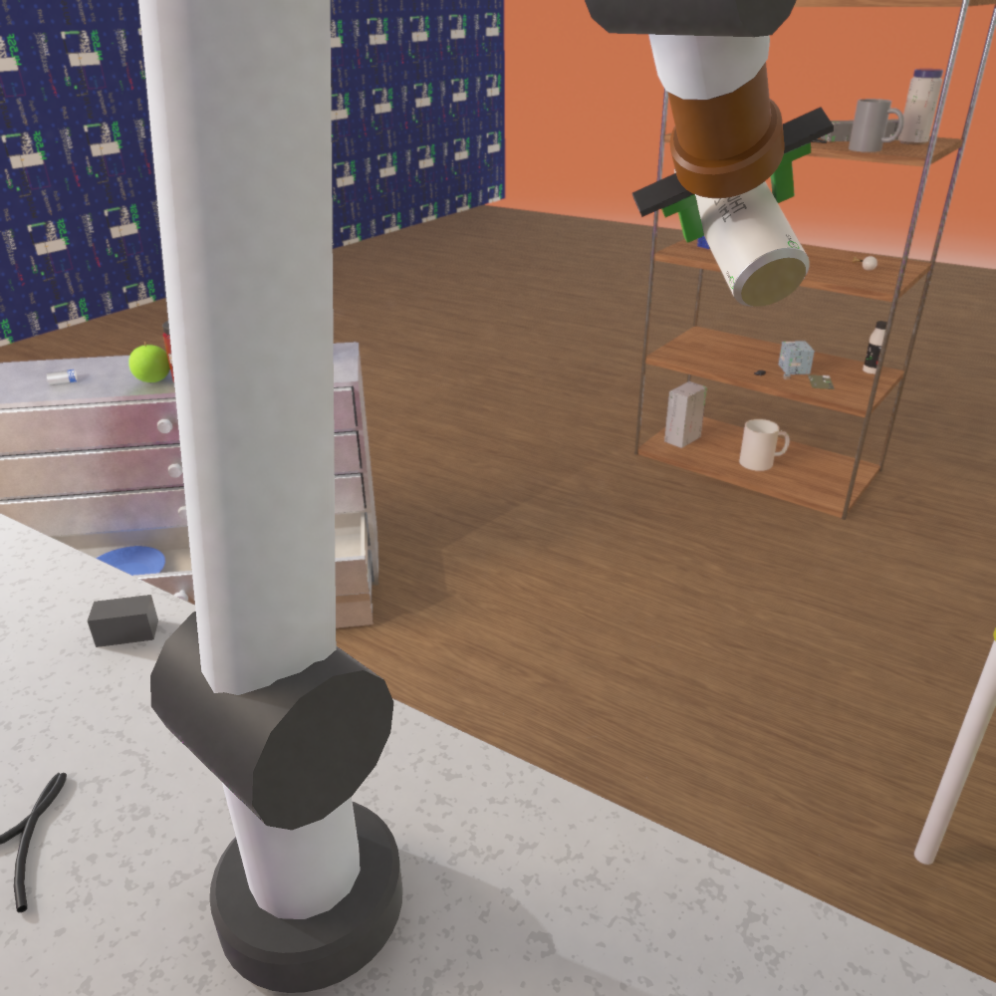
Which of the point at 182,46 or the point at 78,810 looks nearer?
the point at 182,46

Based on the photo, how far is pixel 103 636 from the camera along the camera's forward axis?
0.713m

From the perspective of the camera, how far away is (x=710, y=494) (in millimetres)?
2261

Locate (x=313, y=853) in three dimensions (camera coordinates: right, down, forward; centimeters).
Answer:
(-9.7, 18.6, 44.5)

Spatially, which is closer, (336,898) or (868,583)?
(336,898)

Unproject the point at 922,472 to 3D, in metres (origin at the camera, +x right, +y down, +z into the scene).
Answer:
(1.179, -0.070, 2.351)

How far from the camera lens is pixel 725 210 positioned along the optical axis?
58.6 cm

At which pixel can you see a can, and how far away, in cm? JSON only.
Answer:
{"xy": [754, 246], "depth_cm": 56.3}

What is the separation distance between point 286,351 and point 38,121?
3516 millimetres

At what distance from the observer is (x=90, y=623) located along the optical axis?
2.311 feet

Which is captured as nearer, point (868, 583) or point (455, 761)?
point (455, 761)

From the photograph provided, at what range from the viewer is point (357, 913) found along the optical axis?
1.542 ft

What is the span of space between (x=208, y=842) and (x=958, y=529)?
205.1 centimetres

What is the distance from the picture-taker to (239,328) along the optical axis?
12.31 inches

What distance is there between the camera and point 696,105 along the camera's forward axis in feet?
1.622

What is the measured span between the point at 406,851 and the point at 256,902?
0.103m

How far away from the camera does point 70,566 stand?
2.689 ft

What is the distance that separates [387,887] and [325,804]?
104 millimetres
